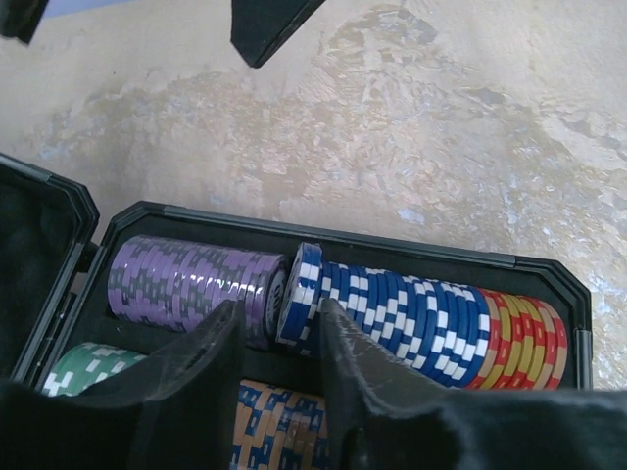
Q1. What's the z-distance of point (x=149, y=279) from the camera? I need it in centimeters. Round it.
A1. I'd say 17 centimeters.

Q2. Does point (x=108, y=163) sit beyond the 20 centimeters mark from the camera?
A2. Yep.

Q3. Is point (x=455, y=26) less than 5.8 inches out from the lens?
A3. Nope.

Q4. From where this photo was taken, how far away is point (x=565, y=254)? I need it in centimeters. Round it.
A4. Close to 22 centimeters.

